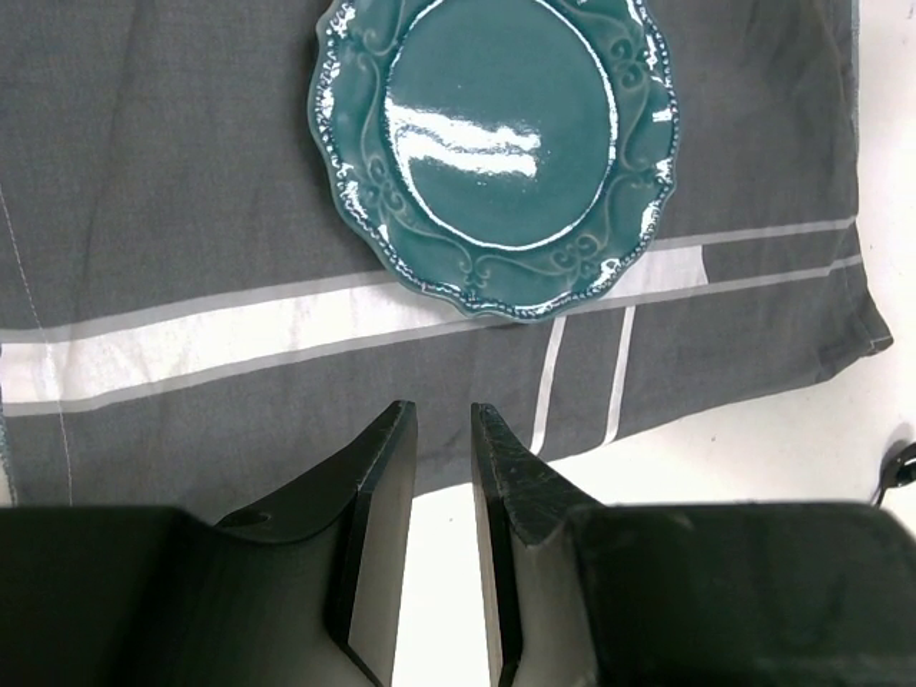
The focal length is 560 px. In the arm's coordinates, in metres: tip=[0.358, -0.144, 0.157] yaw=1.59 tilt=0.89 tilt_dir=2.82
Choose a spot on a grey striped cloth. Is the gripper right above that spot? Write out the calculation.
Grey striped cloth: at (205, 335)
Spot straight below the gripper: (344, 366)
Error right in the image: about -0.062 m
Error up in the image: about 0.016 m
Image right, in the arm's axes = (cos(yaw), sin(yaw)) = (cos(1.59), sin(1.59)) = (-0.019, 1.000)
Image up, in the arm's axes = (-sin(yaw), cos(yaw)) = (-1.000, -0.019)
Move = error right * image right + error up * image up = -0.062 * (-0.019, 1.000) + 0.016 * (-1.000, -0.019) = (-0.015, -0.062) m
New position = tip + move = (0.358, -0.144) + (-0.015, -0.062) = (0.343, -0.206) m
Length of the move = sqrt((-0.015)^2 + (-0.062)^2) = 0.064 m
Lined up (within 0.02 m)? 0.064 >= 0.02, so no
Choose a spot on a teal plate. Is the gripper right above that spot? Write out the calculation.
Teal plate: at (494, 135)
Spot straight below the gripper: (344, 366)
Error right in the image: about 0.078 m
Error up in the image: about 0.117 m
Image right, in the arm's axes = (cos(yaw), sin(yaw)) = (cos(1.59), sin(1.59)) = (-0.019, 1.000)
Image up, in the arm's axes = (-sin(yaw), cos(yaw)) = (-1.000, -0.019)
Move = error right * image right + error up * image up = 0.078 * (-0.019, 1.000) + 0.117 * (-1.000, -0.019) = (-0.118, 0.076) m
New position = tip + move = (0.358, -0.144) + (-0.118, 0.076) = (0.240, -0.068) m
Length of the move = sqrt((-0.118)^2 + 0.076^2) = 0.140 m
Lined up (within 0.02 m)? 0.140 >= 0.02, so no
